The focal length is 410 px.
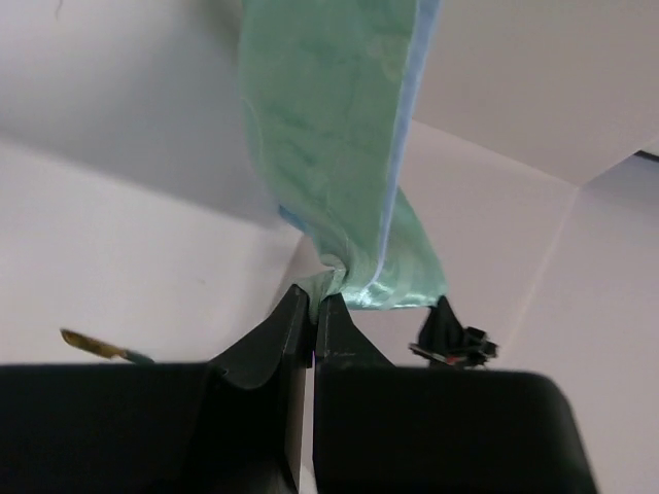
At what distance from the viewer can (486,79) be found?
2.290 feet

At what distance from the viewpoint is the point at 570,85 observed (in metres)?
0.61

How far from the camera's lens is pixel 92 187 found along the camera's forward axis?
36.9cm

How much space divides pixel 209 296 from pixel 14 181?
400 millimetres

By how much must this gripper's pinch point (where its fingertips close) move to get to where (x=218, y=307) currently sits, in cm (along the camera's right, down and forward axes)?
(-19.4, 8.5, 58.2)

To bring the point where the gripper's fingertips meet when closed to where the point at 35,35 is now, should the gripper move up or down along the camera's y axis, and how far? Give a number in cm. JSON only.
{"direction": "up", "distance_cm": 16.5}

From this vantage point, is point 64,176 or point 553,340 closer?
point 64,176

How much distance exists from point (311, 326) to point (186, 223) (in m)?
0.45

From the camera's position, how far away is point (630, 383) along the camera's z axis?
88.8 cm

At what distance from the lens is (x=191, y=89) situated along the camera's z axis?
434 mm

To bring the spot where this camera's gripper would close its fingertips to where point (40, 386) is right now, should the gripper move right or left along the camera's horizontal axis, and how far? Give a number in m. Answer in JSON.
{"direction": "left", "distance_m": 0.018}

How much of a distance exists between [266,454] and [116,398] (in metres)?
0.04

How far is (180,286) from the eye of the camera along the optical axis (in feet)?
1.93

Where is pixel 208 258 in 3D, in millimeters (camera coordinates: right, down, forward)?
(-187, 12, 625)

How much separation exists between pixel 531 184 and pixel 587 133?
259 mm

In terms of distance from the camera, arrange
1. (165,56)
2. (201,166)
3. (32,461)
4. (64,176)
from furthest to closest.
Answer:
(201,166) → (165,56) → (64,176) → (32,461)

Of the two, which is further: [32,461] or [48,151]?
[48,151]

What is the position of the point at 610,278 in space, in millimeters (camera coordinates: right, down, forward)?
(636, 63, 907)

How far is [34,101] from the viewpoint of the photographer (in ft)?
0.96

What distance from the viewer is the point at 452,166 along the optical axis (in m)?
1.00

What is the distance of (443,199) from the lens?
100.3cm

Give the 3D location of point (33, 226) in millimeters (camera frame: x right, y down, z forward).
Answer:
(-247, -20, 334)

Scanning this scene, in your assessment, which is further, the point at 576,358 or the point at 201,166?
the point at 576,358

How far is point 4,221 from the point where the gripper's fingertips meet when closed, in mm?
296

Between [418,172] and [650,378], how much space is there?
2.280ft

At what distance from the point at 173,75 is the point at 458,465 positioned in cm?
45.2

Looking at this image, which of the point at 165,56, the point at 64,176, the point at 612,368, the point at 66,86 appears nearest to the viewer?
the point at 66,86
